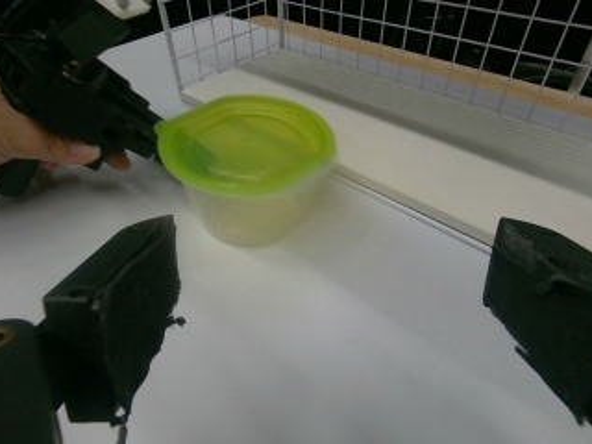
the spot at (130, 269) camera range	72 millimeters.
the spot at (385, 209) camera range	290 millimeters.
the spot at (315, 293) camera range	237 millimeters.
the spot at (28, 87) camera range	235 millimeters.
